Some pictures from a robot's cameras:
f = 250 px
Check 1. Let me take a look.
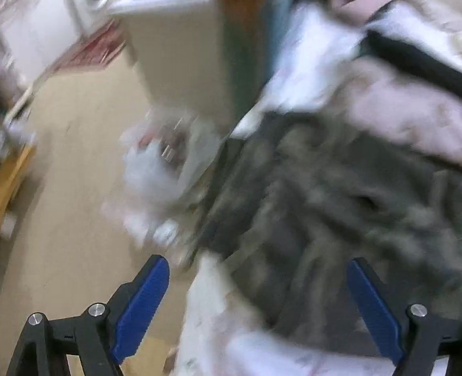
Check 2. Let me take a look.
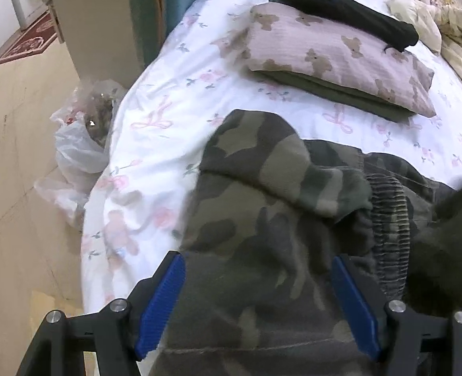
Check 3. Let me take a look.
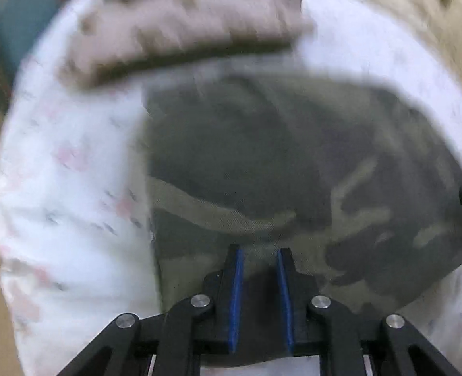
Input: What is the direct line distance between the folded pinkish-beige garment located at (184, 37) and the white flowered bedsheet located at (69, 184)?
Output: 211 millimetres or so.
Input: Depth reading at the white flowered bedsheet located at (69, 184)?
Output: Somewhere near 202 millimetres.
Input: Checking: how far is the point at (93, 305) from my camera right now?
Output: The depth is 143 millimetres.
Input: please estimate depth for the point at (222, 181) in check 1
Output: Maybe 264 millimetres.
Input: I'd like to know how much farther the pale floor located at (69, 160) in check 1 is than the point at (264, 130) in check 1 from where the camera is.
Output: Close to 716 millimetres.
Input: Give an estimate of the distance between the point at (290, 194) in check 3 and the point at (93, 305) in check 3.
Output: Somewhere around 163 millimetres.
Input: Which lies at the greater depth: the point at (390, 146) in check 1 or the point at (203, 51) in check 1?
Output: Probably the point at (203, 51) in check 1.
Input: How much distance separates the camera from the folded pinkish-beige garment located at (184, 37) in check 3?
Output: It's 255 millimetres away.
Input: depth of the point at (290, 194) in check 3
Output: Approximately 159 millimetres.
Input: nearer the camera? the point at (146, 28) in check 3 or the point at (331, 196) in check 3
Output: It's the point at (331, 196) in check 3.
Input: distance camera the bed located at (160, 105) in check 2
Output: Looks like 279 millimetres.
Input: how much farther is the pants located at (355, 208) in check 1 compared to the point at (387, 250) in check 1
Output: Just about 31 millimetres.
